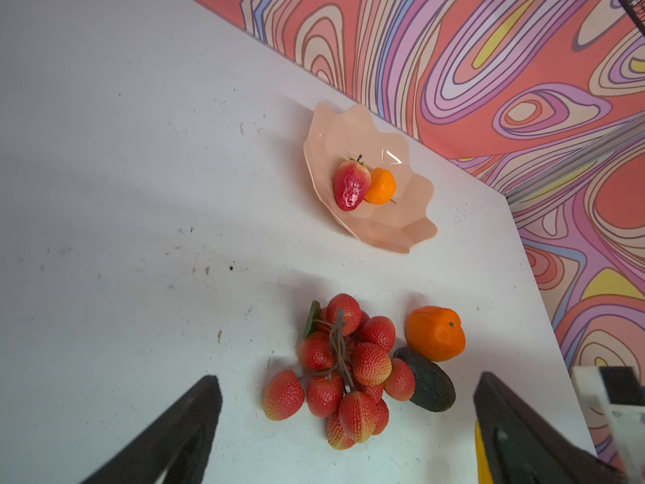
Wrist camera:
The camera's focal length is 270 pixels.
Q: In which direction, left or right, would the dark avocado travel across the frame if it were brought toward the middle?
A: left
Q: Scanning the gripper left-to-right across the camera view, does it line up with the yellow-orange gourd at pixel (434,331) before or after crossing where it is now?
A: after
